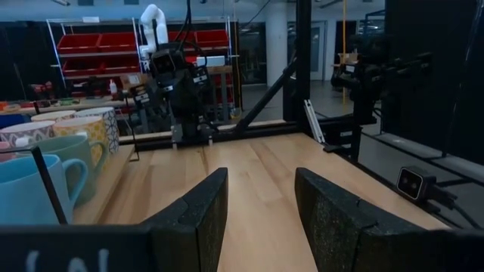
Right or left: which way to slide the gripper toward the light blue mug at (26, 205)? Left
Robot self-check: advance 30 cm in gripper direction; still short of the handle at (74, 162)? No
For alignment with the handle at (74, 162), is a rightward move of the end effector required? No
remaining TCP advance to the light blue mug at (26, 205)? Around 0.13 m
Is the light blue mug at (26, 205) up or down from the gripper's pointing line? Down
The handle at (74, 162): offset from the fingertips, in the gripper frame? Left 0.25 m, down 0.09 m, forward 0.21 m
